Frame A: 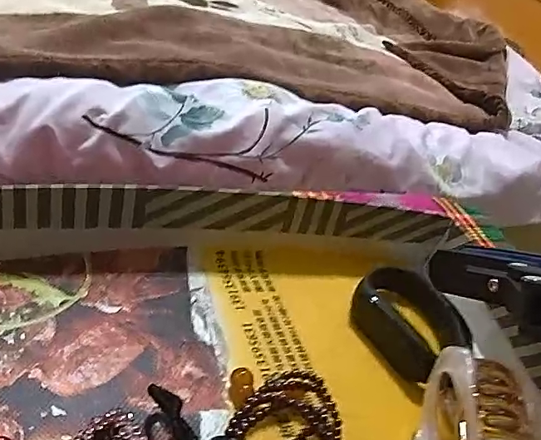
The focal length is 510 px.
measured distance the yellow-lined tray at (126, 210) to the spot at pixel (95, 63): 37.6 cm
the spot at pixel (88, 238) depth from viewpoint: 20.9 cm
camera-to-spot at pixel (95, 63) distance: 52.3 cm
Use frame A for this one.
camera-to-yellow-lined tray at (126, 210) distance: 21.1 cm
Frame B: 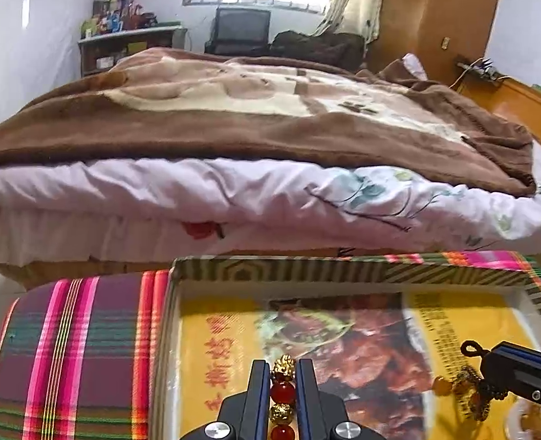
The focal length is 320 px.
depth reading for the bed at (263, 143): 55.2 cm
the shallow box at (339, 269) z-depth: 21.4 cm
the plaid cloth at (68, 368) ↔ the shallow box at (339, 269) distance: 19.6 cm
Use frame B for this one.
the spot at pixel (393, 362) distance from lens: 17.8 cm
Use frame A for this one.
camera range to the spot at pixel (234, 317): 20.8 cm
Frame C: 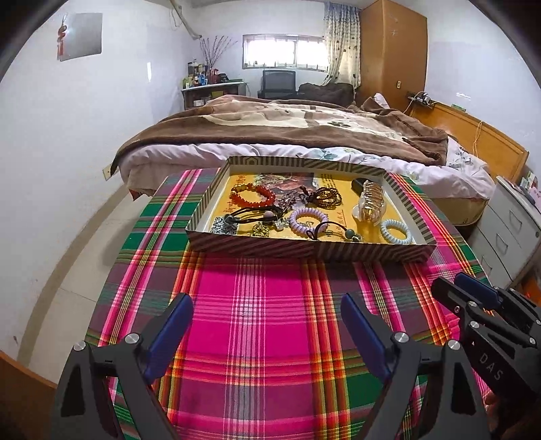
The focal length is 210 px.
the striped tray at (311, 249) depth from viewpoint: 22.5 cm
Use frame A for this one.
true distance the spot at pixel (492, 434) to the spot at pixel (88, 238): 17.4 cm
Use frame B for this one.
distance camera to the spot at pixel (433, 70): 169.9 cm
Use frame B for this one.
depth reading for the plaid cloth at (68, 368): 15.2 cm
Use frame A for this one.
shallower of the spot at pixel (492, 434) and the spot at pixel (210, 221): the spot at pixel (492, 434)
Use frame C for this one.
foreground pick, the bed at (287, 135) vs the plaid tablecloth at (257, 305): the plaid tablecloth
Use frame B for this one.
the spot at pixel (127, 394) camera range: 14.7 cm
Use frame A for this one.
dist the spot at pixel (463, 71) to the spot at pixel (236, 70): 68.6 cm
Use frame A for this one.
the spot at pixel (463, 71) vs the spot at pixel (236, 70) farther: the spot at pixel (463, 71)
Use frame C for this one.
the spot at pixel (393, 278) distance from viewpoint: 21.8 cm
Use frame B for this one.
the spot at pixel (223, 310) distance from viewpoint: 20.4 cm
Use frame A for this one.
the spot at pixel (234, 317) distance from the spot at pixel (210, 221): 4.6 cm
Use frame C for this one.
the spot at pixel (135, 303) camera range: 18.9 cm
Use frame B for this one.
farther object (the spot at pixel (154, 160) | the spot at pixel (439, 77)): the spot at pixel (439, 77)
